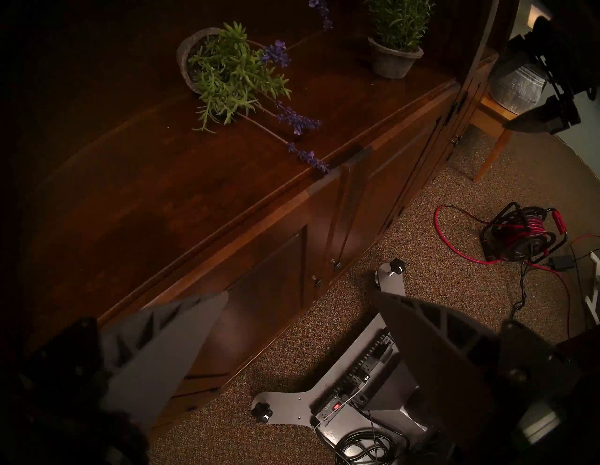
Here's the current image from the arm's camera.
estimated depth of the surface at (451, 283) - 38.0in
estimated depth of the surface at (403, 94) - 13.8in
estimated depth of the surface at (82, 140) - 10.8in
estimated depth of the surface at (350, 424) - 24.5in
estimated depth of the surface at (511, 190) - 50.0in
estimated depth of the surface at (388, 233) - 42.9in
